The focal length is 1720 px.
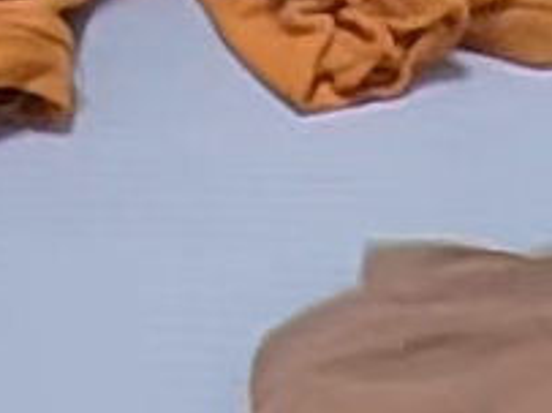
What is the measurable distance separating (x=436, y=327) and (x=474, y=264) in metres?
0.03

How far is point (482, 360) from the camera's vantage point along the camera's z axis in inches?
18.41

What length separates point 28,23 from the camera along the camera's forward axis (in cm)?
57.0

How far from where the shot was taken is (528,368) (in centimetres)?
45.9

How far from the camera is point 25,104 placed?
1.908ft

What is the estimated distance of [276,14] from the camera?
61.3 centimetres

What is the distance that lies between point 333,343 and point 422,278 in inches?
1.57

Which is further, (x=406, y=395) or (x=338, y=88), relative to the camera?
(x=338, y=88)

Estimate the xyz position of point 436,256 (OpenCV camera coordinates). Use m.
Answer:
(0.047, 0.015, 0.513)

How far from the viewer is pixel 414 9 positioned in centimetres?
59.1

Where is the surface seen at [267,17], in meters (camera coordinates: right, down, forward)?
(-0.003, -0.068, 0.617)

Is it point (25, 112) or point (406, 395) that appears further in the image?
point (25, 112)

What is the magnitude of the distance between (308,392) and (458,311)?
5.1 centimetres

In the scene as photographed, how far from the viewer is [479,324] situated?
0.48m

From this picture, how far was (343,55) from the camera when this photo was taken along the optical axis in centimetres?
59.2

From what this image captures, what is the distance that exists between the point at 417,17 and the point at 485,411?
182 mm

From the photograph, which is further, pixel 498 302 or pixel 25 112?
pixel 25 112

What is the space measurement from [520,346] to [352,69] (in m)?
0.15

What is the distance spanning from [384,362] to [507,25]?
0.579 ft

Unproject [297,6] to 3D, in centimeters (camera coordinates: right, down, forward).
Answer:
(0.8, -7.0, 60.4)

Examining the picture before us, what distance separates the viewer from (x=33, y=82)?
57.2 cm
